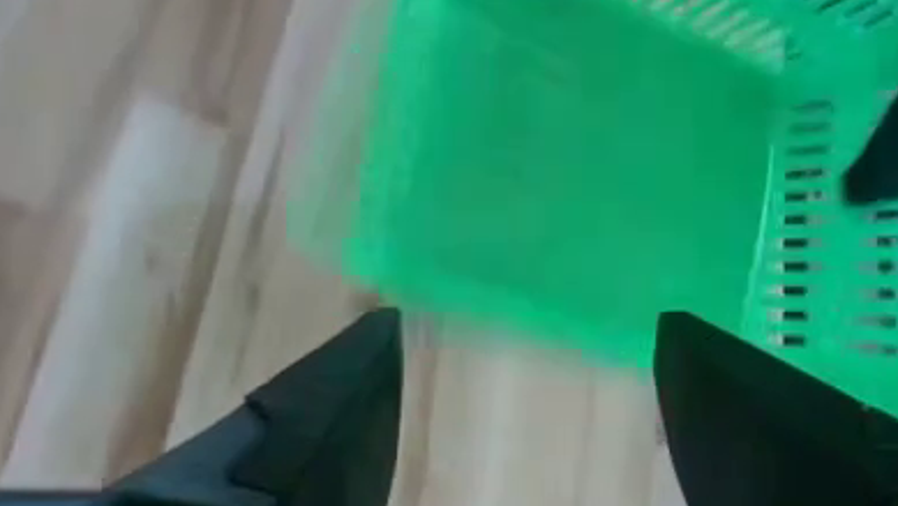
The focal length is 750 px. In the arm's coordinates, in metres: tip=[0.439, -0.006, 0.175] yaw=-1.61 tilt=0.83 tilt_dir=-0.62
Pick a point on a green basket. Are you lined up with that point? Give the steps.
Green basket: pixel (638, 45)
Where the gripper would land, going straight down: (232, 417)
Offset right in the picture ≈ 0.170 m
Offset up in the picture ≈ 0.181 m
Picture right, in the arm's axes = (cos(yaw), sin(yaw)) = (cos(-1.61), sin(-1.61)) = (-0.039, -0.999)
Picture up, in the arm's axes = (-sin(yaw), cos(yaw)) = (0.999, -0.039)
Move = offset right · picture right + offset up · picture up = 0.170 · (-0.039, -0.999) + 0.181 · (0.999, -0.039) = (0.174, -0.177) m
Target = tip + move = (0.439, -0.006) + (0.174, -0.177) = (0.613, -0.183) m
Distance to move = √(0.174² + (-0.177)²) = 0.248 m
Lined up (within 0.02 m)? 0.248 ≥ 0.02, so no
